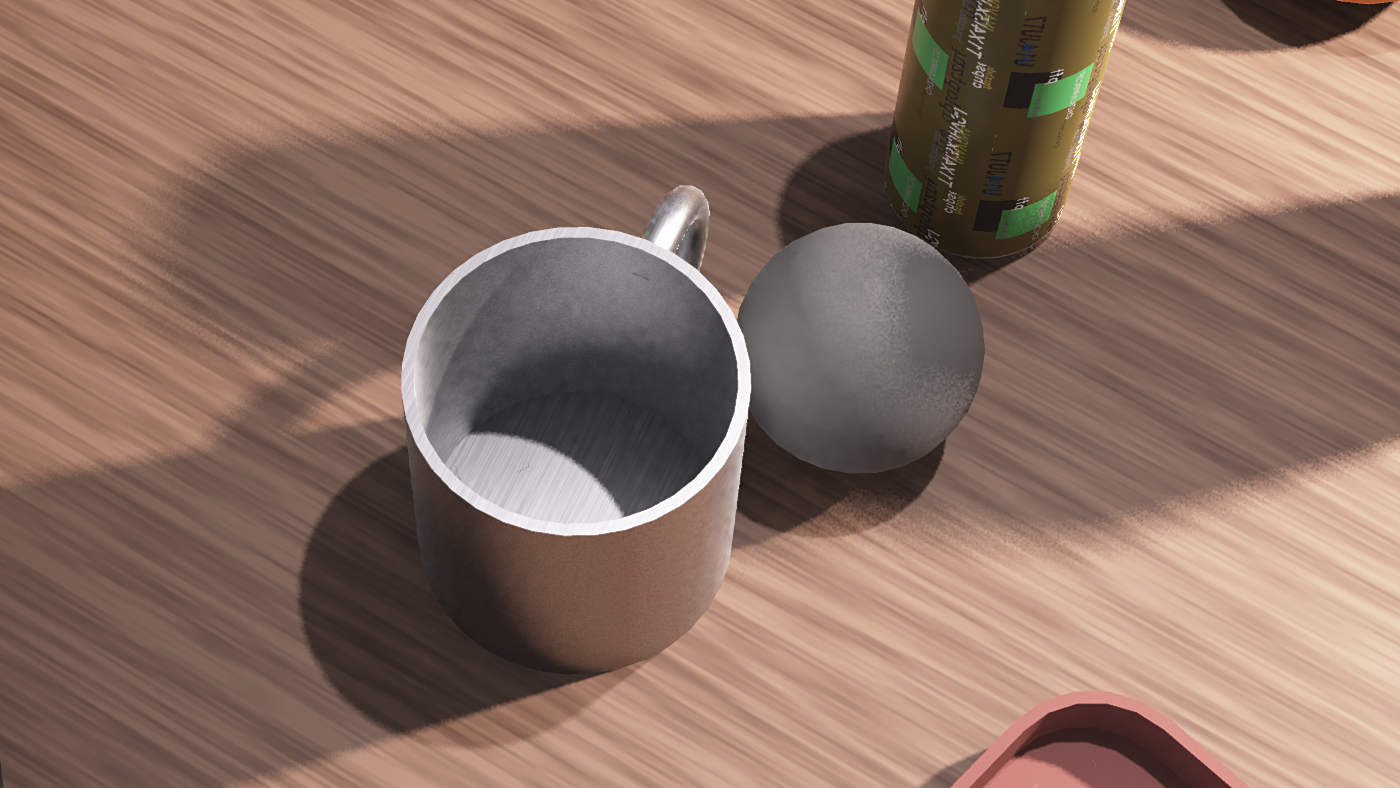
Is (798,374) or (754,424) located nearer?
(798,374)

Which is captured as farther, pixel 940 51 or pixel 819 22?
pixel 819 22

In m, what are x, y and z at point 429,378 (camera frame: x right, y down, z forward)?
(-0.068, -0.004, 0.718)

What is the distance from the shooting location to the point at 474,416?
769mm

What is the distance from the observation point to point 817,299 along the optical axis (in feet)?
2.394

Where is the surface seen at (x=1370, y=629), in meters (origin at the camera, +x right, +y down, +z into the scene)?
(0.179, 0.063, 0.763)

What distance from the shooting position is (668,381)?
0.759m

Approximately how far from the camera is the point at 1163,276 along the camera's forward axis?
0.811 metres

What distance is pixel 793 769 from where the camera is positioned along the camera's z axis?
2.421ft

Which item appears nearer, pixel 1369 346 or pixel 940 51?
pixel 940 51

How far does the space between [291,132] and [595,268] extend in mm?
142

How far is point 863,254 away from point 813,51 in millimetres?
126

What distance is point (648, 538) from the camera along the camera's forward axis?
0.682 meters

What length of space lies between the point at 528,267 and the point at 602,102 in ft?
0.414

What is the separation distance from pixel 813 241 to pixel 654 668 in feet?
0.392

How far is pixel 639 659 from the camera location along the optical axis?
0.748 meters

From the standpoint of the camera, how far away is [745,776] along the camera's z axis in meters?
0.736
